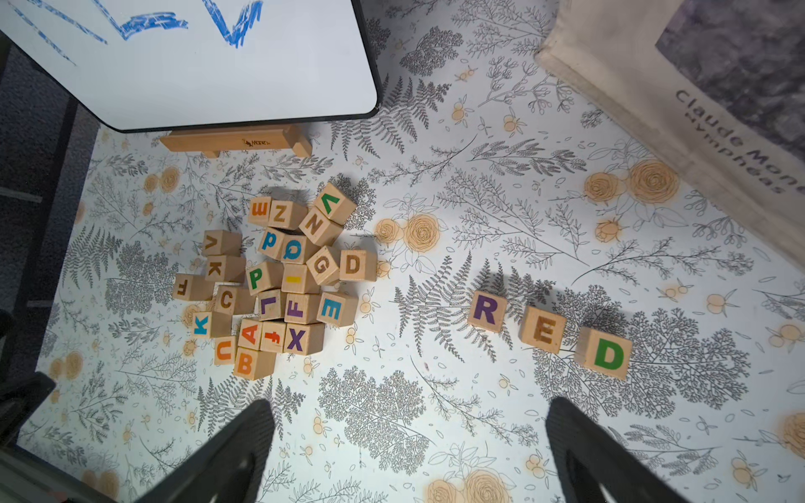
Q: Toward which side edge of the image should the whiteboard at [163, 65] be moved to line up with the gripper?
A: Right
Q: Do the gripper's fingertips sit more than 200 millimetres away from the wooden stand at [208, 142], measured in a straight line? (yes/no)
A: Yes
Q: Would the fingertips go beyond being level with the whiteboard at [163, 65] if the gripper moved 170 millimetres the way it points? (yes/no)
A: No
